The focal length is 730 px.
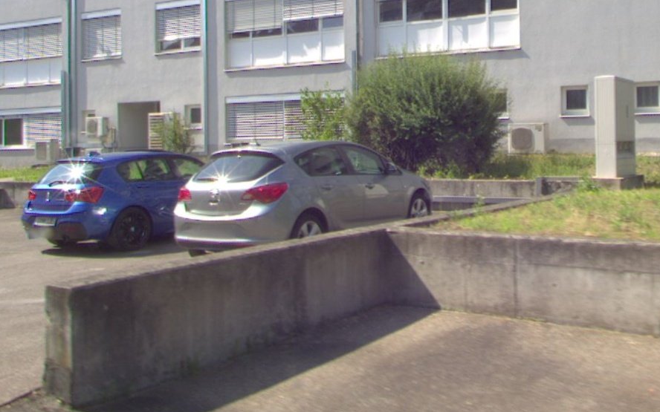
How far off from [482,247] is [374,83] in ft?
30.3

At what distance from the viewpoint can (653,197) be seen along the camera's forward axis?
9683 mm

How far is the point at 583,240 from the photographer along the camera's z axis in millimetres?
5539

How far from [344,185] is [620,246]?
180 inches

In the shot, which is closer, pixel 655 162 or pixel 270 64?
pixel 655 162

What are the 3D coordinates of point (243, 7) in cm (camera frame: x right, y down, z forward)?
(-264, -590, 2234)

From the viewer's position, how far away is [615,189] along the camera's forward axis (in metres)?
10.7

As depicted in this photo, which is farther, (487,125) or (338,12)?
(338,12)

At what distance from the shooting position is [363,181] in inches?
381

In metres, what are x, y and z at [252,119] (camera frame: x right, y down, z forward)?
(-2.32, -2.53, 22.43)

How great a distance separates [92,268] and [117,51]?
1733cm

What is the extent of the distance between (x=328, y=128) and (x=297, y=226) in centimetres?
1003

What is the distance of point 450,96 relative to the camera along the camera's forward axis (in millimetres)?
13828

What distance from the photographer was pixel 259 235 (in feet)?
27.4

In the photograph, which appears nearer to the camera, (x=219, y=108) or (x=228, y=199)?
(x=228, y=199)

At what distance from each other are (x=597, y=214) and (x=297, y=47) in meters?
15.0

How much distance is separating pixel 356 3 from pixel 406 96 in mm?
6938

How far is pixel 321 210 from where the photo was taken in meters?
8.97

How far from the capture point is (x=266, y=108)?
2214 cm

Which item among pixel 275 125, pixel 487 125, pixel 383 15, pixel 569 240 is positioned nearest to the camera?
pixel 569 240

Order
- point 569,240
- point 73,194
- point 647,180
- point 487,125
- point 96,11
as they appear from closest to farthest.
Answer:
point 569,240, point 73,194, point 647,180, point 487,125, point 96,11

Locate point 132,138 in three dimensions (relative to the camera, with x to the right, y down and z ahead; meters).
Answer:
(-6.73, -2.27, 25.83)

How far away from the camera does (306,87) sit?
837 inches
